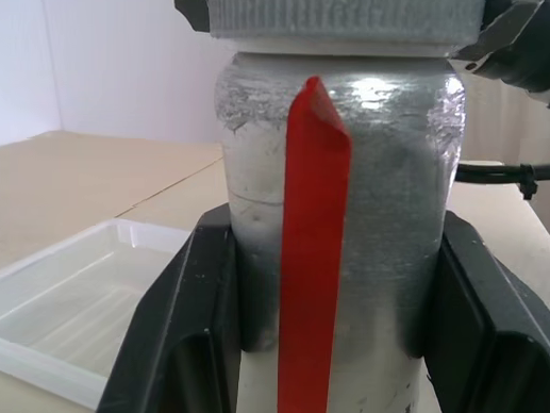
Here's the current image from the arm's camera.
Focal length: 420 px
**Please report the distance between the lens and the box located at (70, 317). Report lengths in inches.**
It's 10.2 in away.

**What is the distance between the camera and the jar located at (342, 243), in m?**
I'd estimate 0.063 m.

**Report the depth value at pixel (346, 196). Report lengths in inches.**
2.4 in.

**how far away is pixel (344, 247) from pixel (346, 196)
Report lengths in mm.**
About 9 mm, straight-line.

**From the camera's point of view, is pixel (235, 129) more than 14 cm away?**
no

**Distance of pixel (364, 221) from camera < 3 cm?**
no

